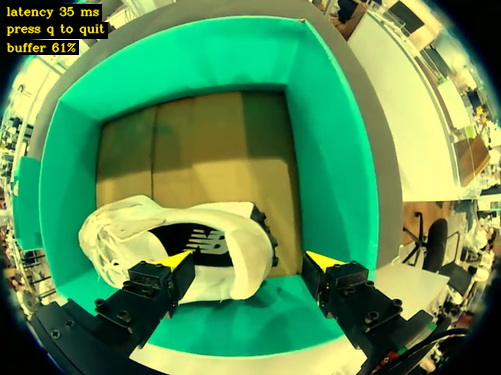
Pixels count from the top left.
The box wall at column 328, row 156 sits 13.3cm from the camera.
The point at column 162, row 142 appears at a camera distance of 22.0cm.
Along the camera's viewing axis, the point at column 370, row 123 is 23.5cm out.
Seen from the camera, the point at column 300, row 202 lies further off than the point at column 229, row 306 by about 8.1cm.
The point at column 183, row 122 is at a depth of 22.2cm.
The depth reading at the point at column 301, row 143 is 19.5cm.
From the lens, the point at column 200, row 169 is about 21.7cm away.
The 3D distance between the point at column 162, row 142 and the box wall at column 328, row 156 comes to 22.4cm.
